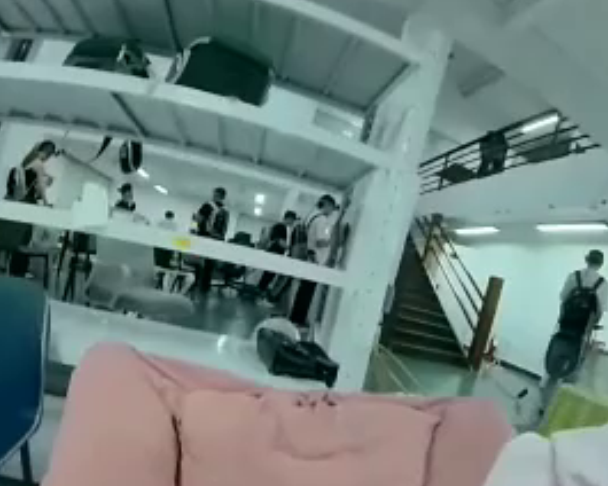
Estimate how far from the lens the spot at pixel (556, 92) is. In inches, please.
The depth is 76.0 in.
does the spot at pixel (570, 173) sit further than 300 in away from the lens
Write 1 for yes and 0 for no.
0
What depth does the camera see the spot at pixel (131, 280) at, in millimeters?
The camera is 1850 mm from the spot at pixel (131, 280).
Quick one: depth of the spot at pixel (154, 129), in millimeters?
It's 1509 mm away.
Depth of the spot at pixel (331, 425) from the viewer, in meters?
Close to 0.420 m.
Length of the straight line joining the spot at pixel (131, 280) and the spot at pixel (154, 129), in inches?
That's roughly 31.1 in.
